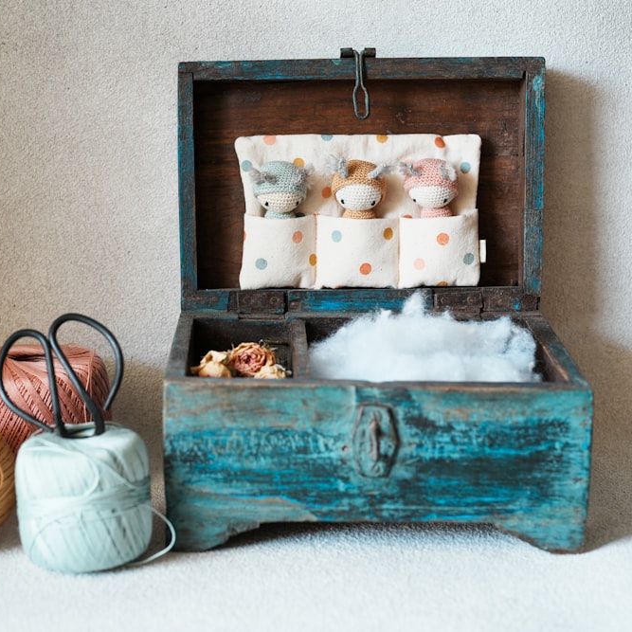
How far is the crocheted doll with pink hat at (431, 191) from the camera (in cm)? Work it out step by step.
Edges: (403, 187), (457, 187)
Actual size ≈ 2.9 cm
Size in the image = 457 - 403 = 54 px
Focal length ≈ 1390 px
Depth = focal length × actual size / size in the image = 1390 × 2.9 / 54 = 74.6 cm
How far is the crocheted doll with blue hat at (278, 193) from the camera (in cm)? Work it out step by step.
Edges: (248, 174), (309, 174)
Actual size ≈ 3.2 cm
Size in the image = 309 - 248 = 61 px
Depth = focal length × actual size / size in the image = 1390 × 3.2 / 61 = 72.9 cm
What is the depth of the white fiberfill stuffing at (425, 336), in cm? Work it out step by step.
Edges: (309, 348), (536, 351)
Actual size ≈ 11.2 cm
Size in the image = √((536 - 309)² + (351 - 348)²) = 227 px
Depth = focal length × actual size / size in the image = 1390 × 11.2 / 227 = 68.6 cm
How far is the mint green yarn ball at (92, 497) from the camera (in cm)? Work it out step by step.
Edges: (83, 423), (83, 574)
Actual size ≈ 6.8 cm
Size in the image = 574 - 423 = 151 px
Depth = focal length × actual size / size in the image = 1390 × 6.8 / 151 = 62.6 cm
